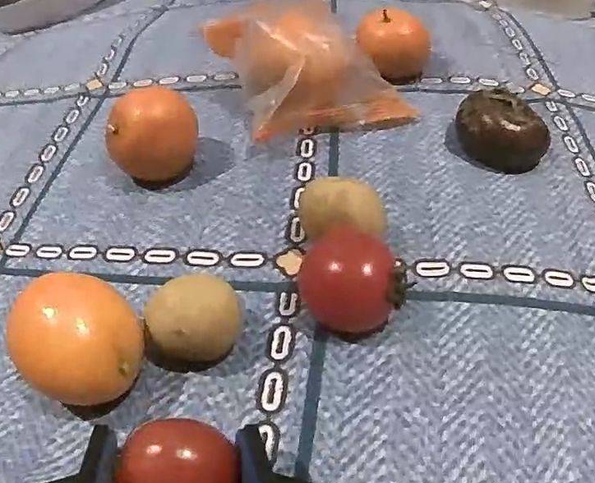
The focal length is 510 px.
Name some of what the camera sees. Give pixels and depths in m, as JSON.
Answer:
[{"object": "red tomato", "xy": [177, 476], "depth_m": 0.100}, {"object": "dark fruit", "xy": [501, 132], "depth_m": 0.196}, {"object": "tangerine", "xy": [393, 42], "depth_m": 0.242}]

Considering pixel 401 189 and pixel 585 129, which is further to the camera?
pixel 585 129

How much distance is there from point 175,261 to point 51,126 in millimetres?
138

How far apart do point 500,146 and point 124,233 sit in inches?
6.16

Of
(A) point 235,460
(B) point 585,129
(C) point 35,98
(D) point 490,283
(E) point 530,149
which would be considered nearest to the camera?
(A) point 235,460

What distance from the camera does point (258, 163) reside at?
212 mm

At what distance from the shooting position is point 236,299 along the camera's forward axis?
14.2 cm

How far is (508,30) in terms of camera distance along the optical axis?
0.968ft

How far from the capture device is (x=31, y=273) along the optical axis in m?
0.175

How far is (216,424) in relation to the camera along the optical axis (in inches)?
5.21

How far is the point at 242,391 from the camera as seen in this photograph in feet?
0.457

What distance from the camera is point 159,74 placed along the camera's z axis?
276 millimetres

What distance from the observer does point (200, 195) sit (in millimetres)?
199

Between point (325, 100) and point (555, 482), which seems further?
point (325, 100)

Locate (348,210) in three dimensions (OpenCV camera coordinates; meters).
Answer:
(0.016, -0.010, 0.158)

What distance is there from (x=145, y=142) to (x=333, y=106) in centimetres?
8.2

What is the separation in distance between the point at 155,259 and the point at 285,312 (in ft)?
0.174

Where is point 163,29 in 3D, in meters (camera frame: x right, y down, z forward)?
(-0.083, -0.148, 0.320)
